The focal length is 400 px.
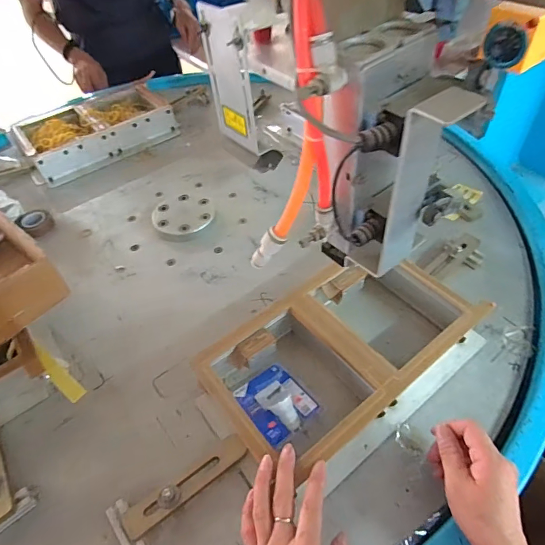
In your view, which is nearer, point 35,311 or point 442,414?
point 442,414

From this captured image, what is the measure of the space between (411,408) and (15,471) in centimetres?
48.9

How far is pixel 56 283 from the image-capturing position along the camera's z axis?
0.55 meters

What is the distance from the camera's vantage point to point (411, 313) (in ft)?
1.90

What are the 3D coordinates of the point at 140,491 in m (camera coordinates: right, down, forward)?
(-0.153, 0.253, 0.458)

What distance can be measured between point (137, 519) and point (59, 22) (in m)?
1.59

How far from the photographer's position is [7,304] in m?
0.51

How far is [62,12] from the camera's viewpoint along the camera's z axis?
53.45 inches

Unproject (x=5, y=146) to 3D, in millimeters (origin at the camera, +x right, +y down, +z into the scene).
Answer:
(-697, -328, 1033)

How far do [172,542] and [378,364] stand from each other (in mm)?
300

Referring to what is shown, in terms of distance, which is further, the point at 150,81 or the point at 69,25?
the point at 69,25

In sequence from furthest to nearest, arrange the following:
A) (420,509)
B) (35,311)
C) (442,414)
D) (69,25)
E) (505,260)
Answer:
(69,25), (505,260), (35,311), (442,414), (420,509)

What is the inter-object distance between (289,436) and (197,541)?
14.6 cm

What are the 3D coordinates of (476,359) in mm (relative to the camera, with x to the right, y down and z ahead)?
(278, 119, 539)

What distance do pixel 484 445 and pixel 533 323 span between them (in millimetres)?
265

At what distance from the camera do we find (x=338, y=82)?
240mm

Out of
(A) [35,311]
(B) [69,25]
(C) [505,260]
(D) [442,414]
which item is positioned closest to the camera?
(D) [442,414]

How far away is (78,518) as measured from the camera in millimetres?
445

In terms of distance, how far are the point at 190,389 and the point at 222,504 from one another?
14.9cm

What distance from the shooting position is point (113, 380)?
1.836 ft

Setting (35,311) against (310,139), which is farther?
(35,311)

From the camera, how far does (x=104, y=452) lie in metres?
0.49

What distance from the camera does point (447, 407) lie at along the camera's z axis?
1.625ft
